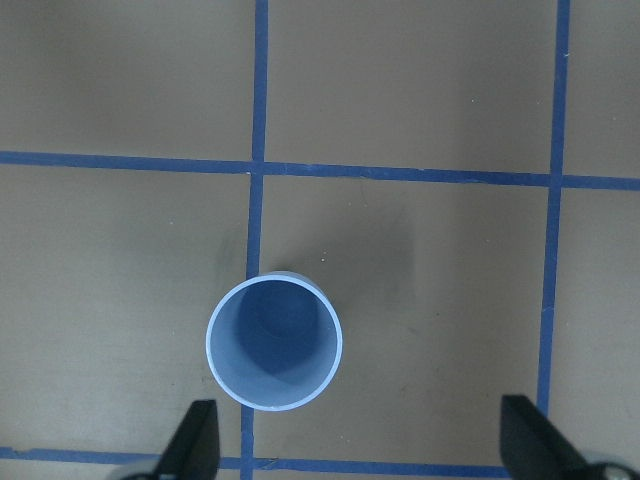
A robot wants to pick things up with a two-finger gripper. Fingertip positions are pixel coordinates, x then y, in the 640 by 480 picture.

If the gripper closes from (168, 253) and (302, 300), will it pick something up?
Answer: No

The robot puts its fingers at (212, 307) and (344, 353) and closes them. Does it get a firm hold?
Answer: Yes

